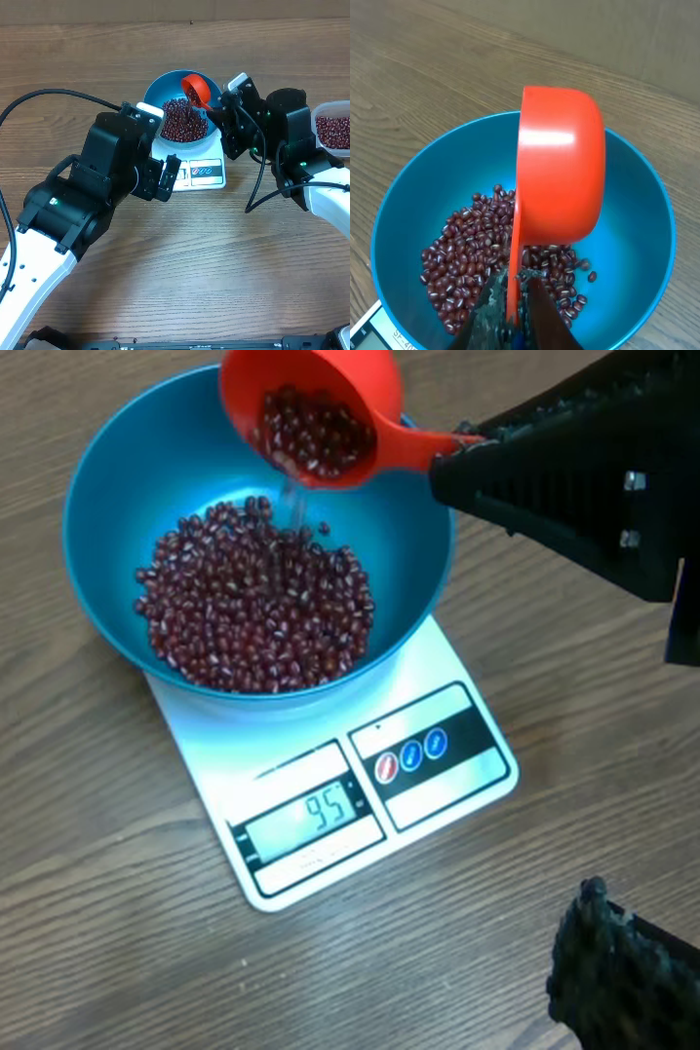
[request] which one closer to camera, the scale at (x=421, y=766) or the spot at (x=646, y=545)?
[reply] the spot at (x=646, y=545)
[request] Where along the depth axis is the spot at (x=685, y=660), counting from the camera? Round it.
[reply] roughly 19cm
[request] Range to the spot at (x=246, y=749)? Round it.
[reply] roughly 32cm
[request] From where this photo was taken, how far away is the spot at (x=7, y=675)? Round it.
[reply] roughly 34cm
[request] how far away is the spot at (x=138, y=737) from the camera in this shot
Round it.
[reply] roughly 33cm
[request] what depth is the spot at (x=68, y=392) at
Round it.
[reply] roughly 40cm
